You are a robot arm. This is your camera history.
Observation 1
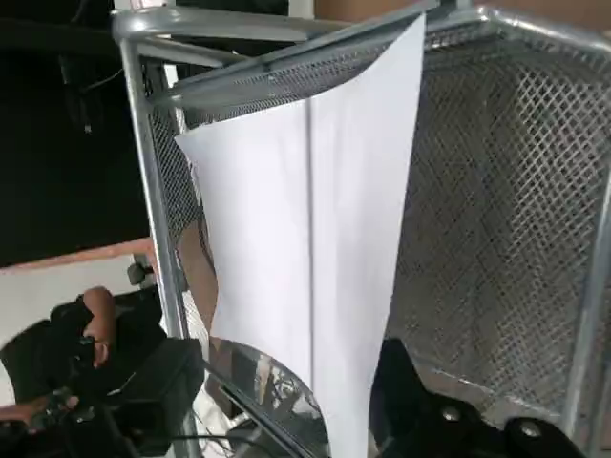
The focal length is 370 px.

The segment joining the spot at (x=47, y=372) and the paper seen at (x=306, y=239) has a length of 60.6 inches.
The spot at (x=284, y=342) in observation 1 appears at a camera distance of 12.5 inches.
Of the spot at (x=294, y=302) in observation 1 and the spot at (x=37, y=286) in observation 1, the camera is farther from the spot at (x=37, y=286) in observation 1.
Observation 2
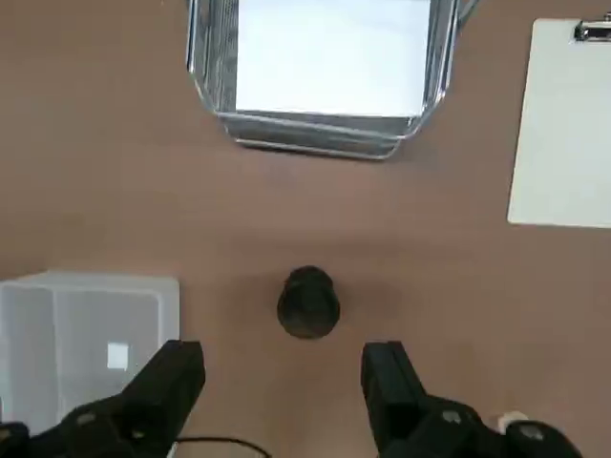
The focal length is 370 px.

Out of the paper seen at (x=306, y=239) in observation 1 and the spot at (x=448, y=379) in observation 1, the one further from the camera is the spot at (x=448, y=379) in observation 1.
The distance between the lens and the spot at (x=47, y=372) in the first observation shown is 53.1 inches.
